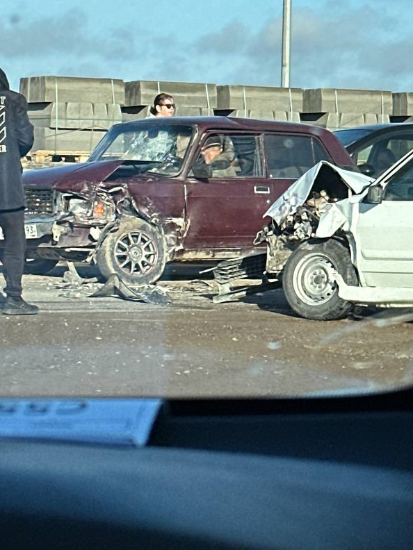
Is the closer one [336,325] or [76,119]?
[336,325]

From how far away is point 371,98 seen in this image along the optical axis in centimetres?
1852

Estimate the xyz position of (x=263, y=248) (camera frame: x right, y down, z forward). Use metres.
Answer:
(0.43, -0.20, 8.66)

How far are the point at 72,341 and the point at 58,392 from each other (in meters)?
1.32

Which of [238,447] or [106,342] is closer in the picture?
[238,447]

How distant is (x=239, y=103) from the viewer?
59.8ft

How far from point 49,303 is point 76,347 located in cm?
170

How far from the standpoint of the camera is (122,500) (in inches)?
54.2

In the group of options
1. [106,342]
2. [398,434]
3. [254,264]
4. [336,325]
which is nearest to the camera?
[398,434]

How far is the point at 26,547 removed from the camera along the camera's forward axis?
1.33 m

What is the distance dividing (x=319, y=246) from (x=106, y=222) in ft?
8.78

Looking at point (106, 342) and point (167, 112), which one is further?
point (167, 112)

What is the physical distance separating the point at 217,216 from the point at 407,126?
258 centimetres

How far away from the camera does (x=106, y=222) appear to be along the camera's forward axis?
10.0 metres

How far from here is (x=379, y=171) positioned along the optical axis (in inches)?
441

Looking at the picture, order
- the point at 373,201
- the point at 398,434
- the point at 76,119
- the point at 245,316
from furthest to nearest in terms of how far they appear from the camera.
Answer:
the point at 76,119 → the point at 373,201 → the point at 245,316 → the point at 398,434

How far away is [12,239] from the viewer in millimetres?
7994

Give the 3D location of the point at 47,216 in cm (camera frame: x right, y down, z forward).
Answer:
(-139, -52, 1009)

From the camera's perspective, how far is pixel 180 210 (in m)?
10.6

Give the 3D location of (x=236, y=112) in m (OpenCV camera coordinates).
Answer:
(0.47, -2.58, 18.08)

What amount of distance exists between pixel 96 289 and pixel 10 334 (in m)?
2.77

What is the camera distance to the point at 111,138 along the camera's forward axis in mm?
11052

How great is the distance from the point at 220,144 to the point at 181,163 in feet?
1.43
